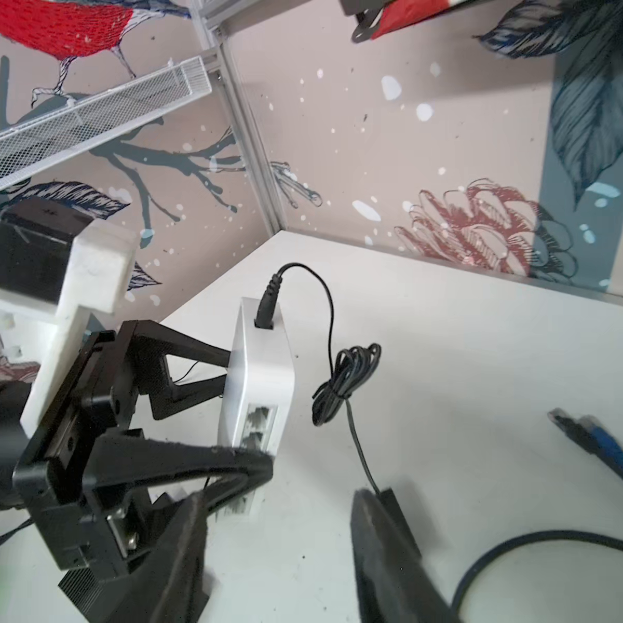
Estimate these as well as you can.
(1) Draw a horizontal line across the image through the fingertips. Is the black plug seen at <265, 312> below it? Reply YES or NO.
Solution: NO
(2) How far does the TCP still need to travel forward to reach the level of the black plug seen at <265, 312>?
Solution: about 0.094 m
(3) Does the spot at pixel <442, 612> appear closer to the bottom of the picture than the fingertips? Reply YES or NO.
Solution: YES
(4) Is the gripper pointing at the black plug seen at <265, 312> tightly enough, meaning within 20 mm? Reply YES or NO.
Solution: YES
